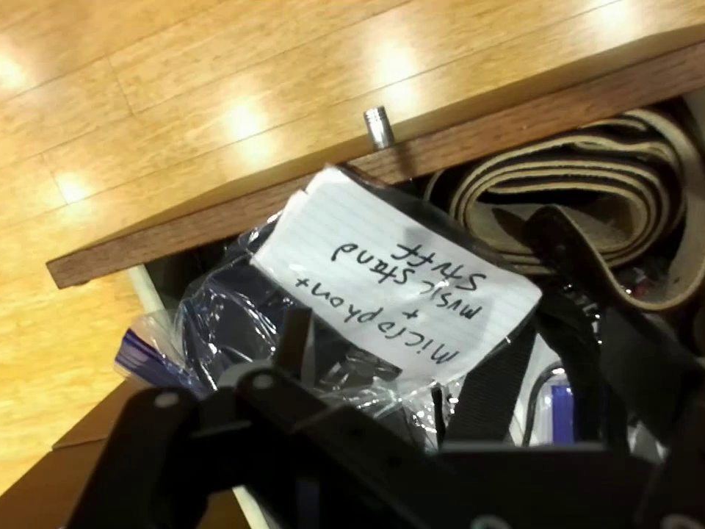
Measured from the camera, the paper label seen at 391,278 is 24.0 cm away.
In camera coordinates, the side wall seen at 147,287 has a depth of 29.6 cm.
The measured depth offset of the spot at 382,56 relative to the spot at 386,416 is 84.5 cm.
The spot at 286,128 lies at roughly 126.1 cm from the camera.
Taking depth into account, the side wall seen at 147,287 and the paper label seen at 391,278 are 14.1 cm apart.
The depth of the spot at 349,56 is 118.6 cm.
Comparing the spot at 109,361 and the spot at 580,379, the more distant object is the spot at 109,361.
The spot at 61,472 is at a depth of 57.7 cm.
